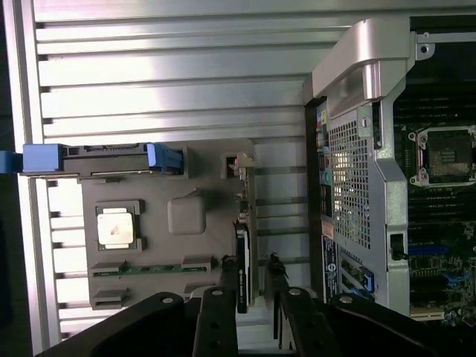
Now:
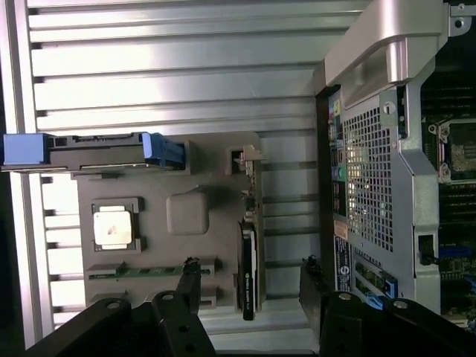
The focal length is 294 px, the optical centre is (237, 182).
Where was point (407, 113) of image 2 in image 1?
[381, 126]
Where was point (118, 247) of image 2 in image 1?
[120, 246]
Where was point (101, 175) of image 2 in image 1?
[105, 179]
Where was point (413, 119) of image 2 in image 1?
[387, 131]
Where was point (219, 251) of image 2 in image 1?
[215, 249]
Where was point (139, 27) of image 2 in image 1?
[140, 41]
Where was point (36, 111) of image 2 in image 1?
[42, 118]
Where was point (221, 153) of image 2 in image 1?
[216, 159]
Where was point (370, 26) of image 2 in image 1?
[349, 49]
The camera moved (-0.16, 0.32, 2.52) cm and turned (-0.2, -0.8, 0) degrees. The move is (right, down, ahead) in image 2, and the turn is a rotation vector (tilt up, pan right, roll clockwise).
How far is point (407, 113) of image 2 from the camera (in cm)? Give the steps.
Match in image 1: (381, 126)
Lens distortion: small
Corrected for the turn = (381, 126) rotated by (0.2, 0.8, 0) degrees = (386, 125)
Disparity in x = 386 - 407 = -21 px
Pixels from centre = 386 - 237 = 149 px
Depth = (focal length × move right - pixels from centre × move ahead) / disparity = (294 × (-0.16) - 149 × 2.52) / (-21) = (-47.04 - 375.48) / (-21) = -422.52 / (-21) = 20.1 cm
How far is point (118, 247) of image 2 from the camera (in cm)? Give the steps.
Match in image 1: (120, 246)
Lens distortion: small
Corrected for the turn = (120, 246) rotated by (0.2, 0.8, 0) degrees = (125, 245)
Disparity in x = 125 - 118 = 7 px, too small to triangulate
Depth ≈ 33.2 cm
